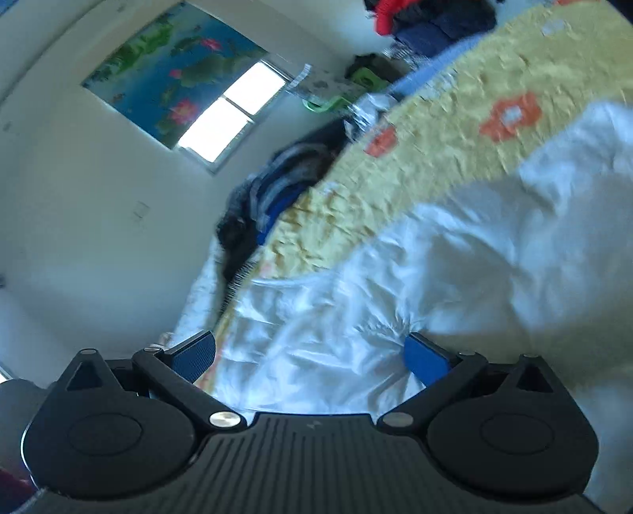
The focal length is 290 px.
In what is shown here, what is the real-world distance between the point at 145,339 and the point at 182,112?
72.80 inches

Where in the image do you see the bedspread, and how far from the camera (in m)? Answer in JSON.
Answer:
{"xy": [454, 131], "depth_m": 0.354}

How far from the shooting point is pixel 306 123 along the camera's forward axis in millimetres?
2376

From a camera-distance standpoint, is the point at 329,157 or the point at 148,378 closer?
the point at 148,378

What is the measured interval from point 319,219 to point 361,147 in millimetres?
235

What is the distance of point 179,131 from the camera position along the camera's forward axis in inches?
78.44

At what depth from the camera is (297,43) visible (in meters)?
2.27

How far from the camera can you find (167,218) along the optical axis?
2024mm

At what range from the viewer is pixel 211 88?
2047 mm

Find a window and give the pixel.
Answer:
(234, 115)

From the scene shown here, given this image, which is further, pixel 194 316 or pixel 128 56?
pixel 128 56

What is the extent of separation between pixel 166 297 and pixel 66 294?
91.5 centimetres

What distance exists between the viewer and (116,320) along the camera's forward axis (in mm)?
1910

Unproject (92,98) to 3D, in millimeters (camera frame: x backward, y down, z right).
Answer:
(-1651, -1435, -1895)

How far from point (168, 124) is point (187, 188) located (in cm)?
58.4

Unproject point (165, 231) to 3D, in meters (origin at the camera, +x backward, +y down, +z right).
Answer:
(-2.026, -0.268, -1.133)

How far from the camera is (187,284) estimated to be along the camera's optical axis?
2.11m

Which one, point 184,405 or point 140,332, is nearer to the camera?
point 184,405

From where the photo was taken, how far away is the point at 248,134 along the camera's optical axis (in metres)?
2.22
